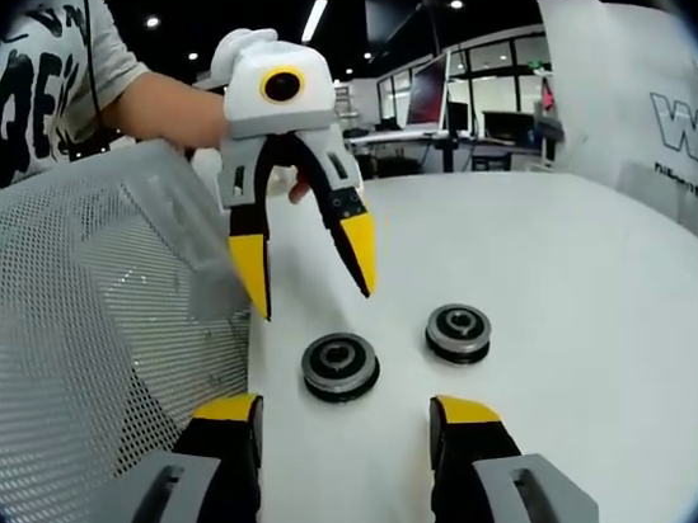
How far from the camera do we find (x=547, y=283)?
189 millimetres

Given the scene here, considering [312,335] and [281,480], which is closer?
[281,480]

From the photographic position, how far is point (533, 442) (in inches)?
3.40

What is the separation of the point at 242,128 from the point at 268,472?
19.7 cm

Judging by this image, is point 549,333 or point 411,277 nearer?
point 549,333

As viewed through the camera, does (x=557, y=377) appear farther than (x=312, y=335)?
No

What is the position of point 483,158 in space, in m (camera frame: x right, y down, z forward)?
(0.934, -0.719, 1.604)

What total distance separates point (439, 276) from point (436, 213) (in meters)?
0.15

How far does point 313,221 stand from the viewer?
1.210ft

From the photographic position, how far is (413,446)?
0.337 ft

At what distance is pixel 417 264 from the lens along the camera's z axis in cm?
24.1

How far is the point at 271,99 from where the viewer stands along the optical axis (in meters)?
0.14

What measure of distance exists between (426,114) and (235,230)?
67.4cm

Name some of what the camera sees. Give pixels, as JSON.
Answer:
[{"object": "dark rubber ring", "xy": [341, 389]}]

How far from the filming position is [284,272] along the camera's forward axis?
256mm

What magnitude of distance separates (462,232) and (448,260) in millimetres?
69

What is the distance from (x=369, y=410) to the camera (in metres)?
0.12

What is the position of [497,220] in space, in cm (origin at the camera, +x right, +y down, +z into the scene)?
(19.6, -5.5, 31.4)
